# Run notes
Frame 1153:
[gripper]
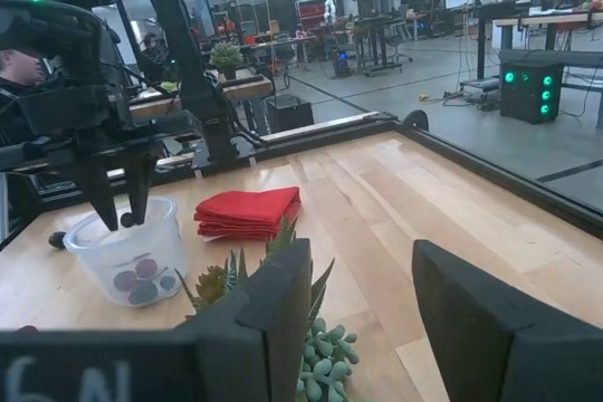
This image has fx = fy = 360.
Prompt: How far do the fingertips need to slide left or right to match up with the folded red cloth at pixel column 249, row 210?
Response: 12.2 centimeters left to line up with the folded red cloth at pixel column 249, row 210.

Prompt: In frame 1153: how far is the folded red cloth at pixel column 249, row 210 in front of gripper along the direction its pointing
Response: Close to 35.3 centimeters.

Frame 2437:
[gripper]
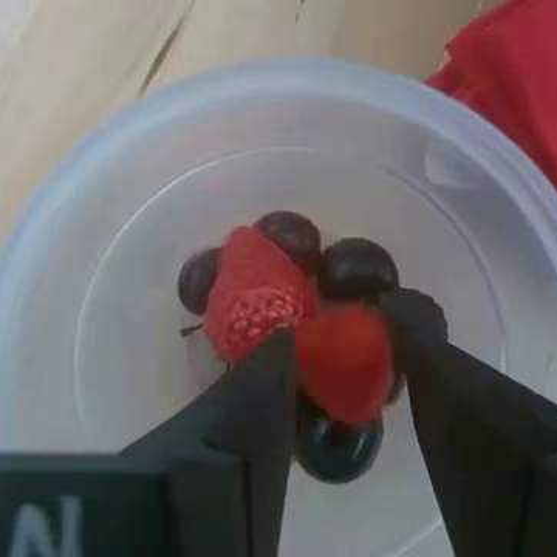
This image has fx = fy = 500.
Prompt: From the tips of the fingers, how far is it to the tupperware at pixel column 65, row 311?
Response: Around 10.0 centimeters to the tupperware at pixel column 65, row 311.

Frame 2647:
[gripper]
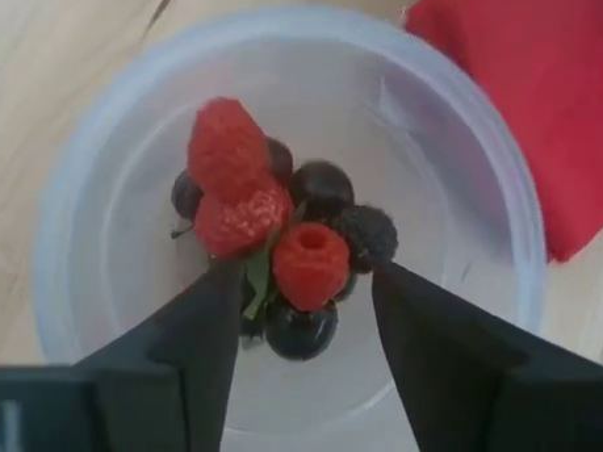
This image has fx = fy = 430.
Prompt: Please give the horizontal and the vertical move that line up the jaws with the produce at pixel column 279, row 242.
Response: Move 0.5 centimeters left and 0.6 centimeters up to align with the produce at pixel column 279, row 242.

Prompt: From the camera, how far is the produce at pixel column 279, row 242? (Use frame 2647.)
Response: It's about 12.0 centimeters away.

